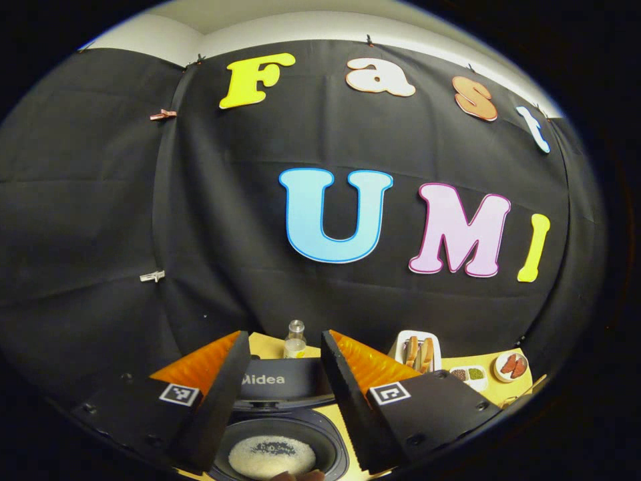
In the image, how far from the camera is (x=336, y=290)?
2.195 feet

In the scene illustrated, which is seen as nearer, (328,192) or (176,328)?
(328,192)

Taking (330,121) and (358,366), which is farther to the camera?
(330,121)

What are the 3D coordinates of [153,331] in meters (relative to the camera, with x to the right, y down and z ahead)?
(-0.652, 0.420, 0.595)

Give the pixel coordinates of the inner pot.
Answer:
(272,456)

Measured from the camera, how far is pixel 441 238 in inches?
23.16

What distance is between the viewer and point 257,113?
0.599 meters

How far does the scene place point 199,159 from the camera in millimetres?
642

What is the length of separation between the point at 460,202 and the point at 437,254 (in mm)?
197

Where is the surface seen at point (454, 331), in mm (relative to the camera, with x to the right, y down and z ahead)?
(513, 366, 616)

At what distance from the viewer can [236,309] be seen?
2.433 feet

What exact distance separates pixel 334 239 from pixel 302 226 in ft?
0.349

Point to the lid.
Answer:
[284, 381]

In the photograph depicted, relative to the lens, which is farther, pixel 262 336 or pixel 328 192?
pixel 262 336

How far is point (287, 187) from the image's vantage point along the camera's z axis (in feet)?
2.072

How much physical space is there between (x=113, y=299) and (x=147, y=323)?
0.194m

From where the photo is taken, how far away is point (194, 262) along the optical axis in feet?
2.343

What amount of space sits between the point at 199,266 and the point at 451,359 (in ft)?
3.399

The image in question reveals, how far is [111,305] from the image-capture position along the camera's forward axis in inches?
16.99
